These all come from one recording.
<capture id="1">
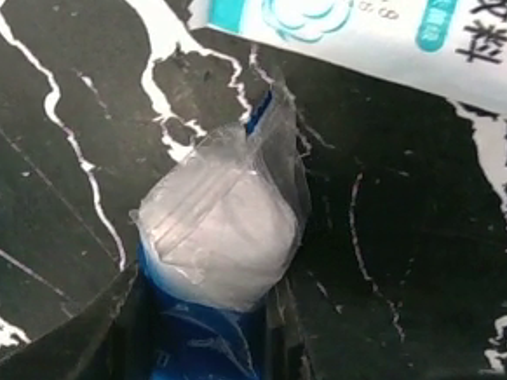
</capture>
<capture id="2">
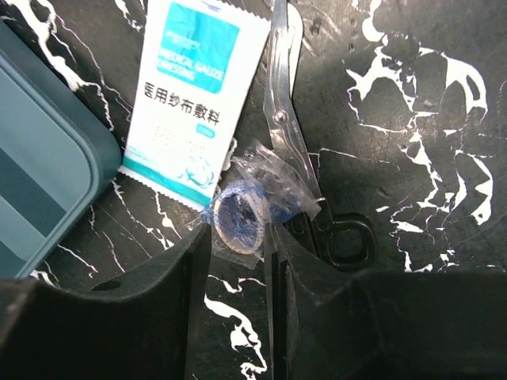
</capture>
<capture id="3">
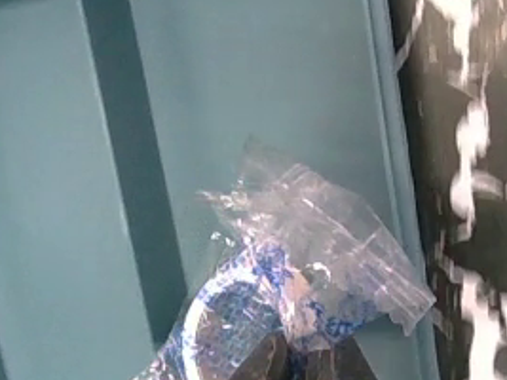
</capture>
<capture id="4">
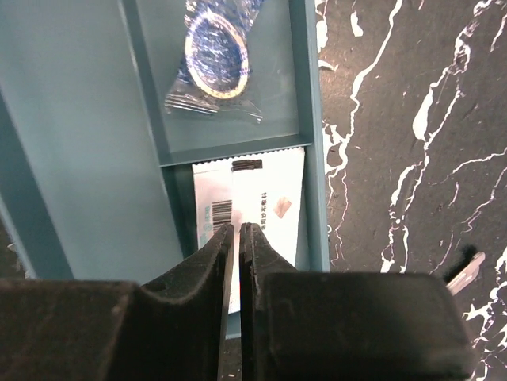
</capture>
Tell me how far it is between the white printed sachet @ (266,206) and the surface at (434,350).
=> About 143 millimeters
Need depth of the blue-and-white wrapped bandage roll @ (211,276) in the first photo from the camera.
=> About 122 millimeters
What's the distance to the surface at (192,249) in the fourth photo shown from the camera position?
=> About 189 millimeters
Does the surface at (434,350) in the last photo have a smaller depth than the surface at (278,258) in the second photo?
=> Yep
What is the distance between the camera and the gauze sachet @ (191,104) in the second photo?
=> About 159 millimeters
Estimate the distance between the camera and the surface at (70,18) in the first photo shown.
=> About 147 millimeters
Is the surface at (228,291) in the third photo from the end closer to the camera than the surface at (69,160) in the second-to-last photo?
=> Yep
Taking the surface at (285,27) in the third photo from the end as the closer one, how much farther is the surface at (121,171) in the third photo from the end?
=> About 49 millimeters
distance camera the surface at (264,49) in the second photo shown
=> About 141 millimeters
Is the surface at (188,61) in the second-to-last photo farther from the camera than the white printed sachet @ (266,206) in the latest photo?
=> Yep
